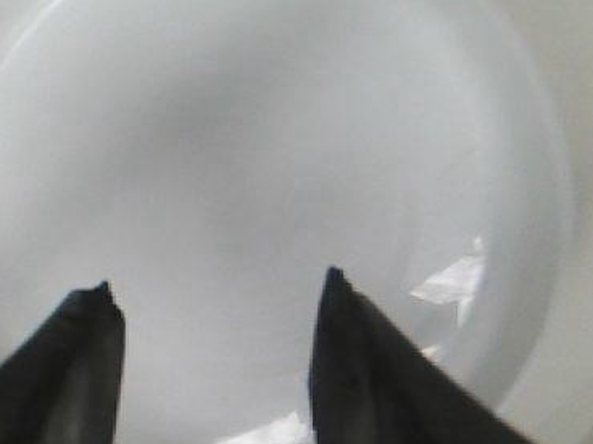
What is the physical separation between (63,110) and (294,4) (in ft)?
0.256

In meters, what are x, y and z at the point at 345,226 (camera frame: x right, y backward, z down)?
(0.014, -0.234, 0.001)

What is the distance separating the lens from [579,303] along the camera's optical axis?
233 mm

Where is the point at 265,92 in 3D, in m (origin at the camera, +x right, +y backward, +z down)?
(-0.009, -0.236, -0.039)

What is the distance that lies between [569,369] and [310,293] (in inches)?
2.91

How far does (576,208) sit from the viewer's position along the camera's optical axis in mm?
233

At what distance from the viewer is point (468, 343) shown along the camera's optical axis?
22.8 cm

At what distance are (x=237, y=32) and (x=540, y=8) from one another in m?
0.088

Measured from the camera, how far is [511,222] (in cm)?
22.8

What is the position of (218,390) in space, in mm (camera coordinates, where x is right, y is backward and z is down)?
(-23, -235, 49)

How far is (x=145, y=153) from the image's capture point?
23.8 cm

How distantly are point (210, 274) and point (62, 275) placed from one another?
46mm

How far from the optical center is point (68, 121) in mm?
239

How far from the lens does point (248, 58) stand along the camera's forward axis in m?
0.236

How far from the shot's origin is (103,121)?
23.8cm

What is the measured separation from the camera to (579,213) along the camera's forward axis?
9.19 inches

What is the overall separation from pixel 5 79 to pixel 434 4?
0.132 m

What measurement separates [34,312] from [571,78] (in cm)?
17.3
